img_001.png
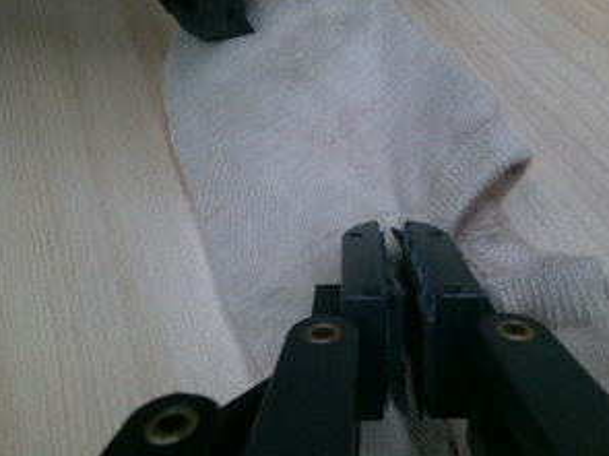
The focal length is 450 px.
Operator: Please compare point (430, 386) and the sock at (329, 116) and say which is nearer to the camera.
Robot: point (430, 386)
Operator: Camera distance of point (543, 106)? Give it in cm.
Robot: approx. 12.2 cm
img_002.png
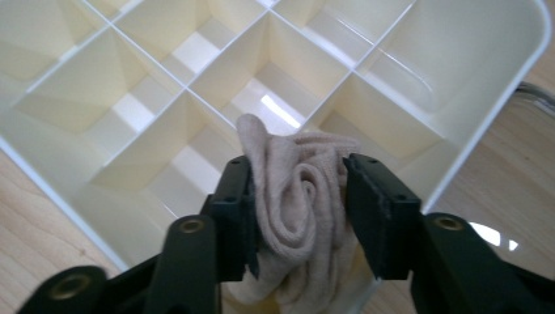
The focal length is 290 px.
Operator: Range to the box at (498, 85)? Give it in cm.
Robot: approx. 12.5 cm
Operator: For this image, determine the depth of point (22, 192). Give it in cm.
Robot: approx. 17.7 cm
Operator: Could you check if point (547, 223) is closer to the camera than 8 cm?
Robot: no
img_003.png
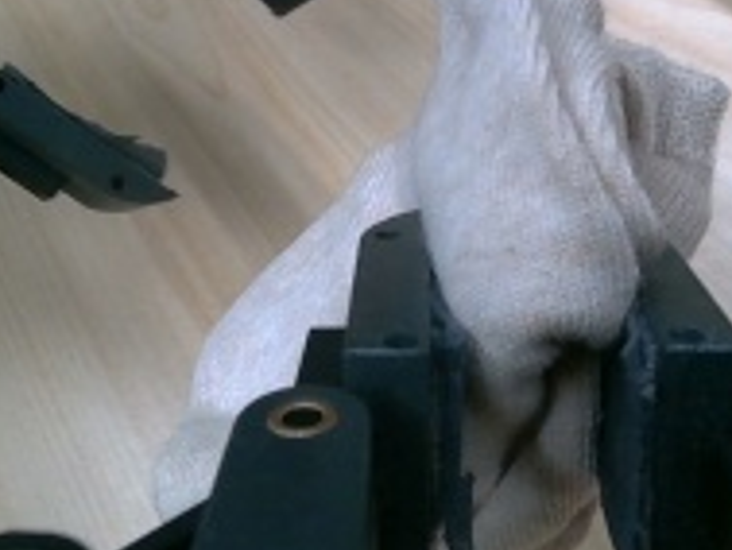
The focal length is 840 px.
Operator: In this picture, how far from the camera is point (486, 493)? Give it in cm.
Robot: approx. 9.0 cm
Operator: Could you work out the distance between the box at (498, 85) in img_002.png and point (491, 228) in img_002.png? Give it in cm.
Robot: approx. 9.5 cm
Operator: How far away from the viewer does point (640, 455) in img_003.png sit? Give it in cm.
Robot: approx. 7.5 cm
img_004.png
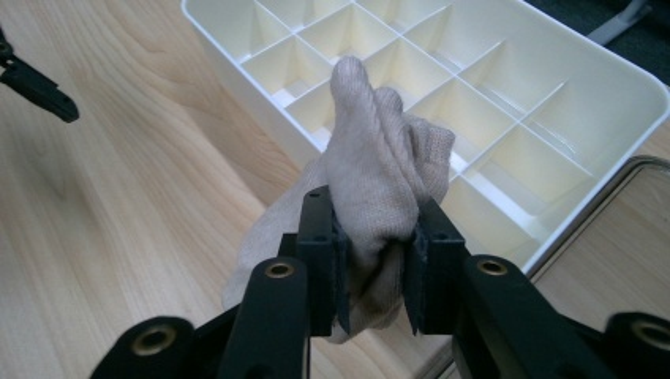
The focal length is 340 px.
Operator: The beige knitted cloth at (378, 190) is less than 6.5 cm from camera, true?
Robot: no
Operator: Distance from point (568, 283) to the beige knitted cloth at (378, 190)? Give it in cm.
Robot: approx. 22.0 cm
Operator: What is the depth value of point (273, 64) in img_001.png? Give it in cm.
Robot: approx. 14.0 cm
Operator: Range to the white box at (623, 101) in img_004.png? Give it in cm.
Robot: approx. 23.4 cm
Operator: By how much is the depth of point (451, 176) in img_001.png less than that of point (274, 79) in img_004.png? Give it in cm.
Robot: 19.8 cm
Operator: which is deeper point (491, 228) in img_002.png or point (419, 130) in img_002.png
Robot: point (491, 228) in img_002.png
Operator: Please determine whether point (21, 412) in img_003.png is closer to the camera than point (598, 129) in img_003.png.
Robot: no
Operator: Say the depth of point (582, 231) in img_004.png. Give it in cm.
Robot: approx. 24.8 cm
